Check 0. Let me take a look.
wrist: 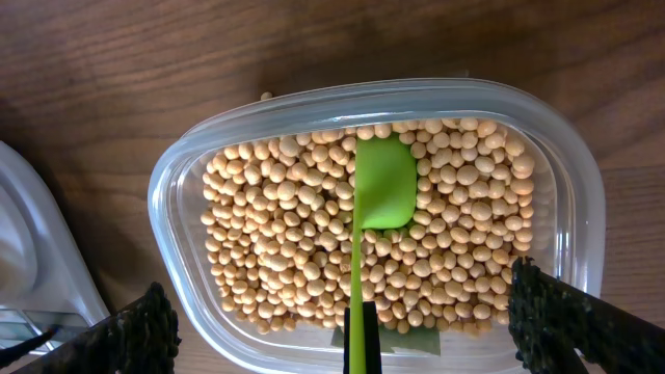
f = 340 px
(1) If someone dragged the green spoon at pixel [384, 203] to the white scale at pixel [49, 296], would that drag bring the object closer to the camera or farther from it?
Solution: farther
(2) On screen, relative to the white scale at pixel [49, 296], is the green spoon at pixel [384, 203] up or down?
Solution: up
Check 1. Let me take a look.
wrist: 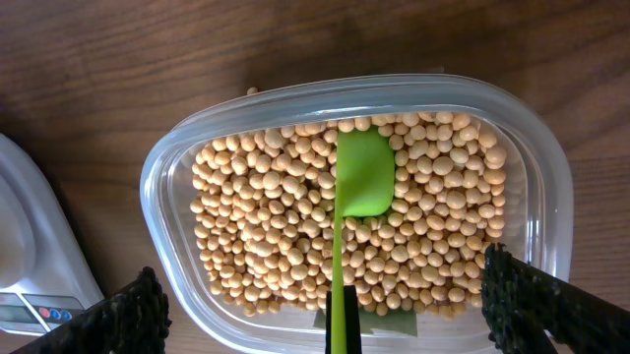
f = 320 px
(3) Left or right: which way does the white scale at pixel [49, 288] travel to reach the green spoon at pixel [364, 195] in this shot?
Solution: right
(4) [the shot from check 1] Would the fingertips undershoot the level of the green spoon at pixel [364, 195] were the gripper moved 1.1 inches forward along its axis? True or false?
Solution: true
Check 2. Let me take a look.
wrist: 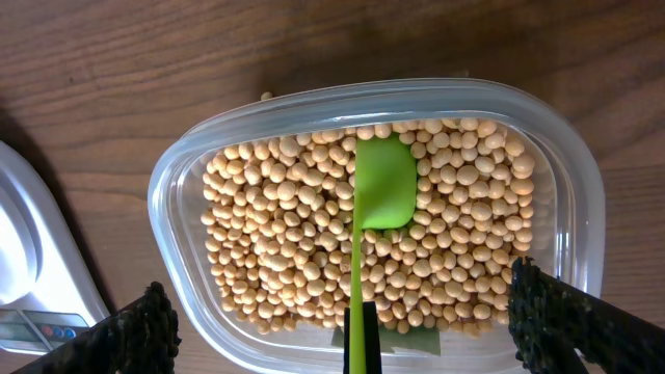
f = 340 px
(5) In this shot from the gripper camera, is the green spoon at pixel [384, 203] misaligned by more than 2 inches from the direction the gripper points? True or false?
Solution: false
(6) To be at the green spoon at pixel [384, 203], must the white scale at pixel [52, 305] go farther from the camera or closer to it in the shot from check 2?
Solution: closer
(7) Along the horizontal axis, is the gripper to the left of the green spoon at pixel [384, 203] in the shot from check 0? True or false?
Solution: true
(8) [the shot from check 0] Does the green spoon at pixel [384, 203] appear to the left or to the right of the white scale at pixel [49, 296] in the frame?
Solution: right
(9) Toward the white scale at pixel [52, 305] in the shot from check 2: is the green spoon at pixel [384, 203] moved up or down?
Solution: down
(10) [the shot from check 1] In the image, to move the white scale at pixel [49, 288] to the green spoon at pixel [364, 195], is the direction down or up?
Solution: up
